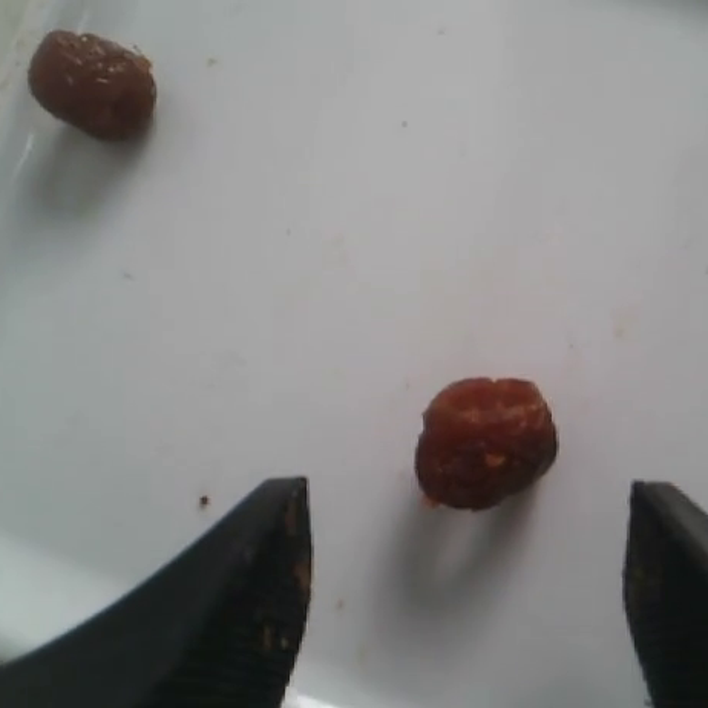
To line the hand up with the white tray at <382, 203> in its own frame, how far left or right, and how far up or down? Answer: left by 2.0 cm, up by 4.0 cm
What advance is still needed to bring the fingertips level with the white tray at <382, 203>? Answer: 6.6 cm
